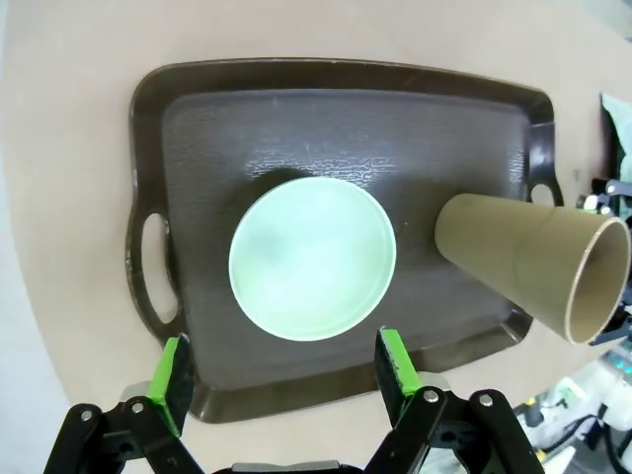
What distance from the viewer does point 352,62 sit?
0.770ft

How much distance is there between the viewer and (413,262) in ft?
1.054

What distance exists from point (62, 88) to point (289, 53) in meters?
0.178

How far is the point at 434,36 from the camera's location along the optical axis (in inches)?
10.79

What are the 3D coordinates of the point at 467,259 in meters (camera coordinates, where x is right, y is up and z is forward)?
(0.124, -0.014, 0.275)

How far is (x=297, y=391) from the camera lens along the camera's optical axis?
31.1 centimetres

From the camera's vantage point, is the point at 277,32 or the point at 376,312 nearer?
the point at 277,32

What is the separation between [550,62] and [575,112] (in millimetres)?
75

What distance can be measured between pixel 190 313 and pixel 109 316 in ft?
0.234

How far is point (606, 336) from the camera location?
0.782 ft

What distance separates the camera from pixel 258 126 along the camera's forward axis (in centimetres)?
25.4

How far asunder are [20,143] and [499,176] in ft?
1.425

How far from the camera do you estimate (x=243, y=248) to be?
0.745ft

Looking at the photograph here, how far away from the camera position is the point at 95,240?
242 mm

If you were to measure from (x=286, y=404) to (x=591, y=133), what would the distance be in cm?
49.7

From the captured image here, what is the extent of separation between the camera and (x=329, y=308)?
25.9 centimetres

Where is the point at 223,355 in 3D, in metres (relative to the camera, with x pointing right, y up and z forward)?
(-0.079, -0.098, 0.293)

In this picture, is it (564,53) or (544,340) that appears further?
(544,340)

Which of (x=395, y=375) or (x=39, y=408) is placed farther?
(x=39, y=408)

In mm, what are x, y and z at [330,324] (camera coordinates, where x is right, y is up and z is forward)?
(11, -59, 254)

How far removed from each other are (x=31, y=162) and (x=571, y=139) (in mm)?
562

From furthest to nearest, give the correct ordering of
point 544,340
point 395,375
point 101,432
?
point 544,340 → point 395,375 → point 101,432

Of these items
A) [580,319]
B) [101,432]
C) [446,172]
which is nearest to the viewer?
[101,432]
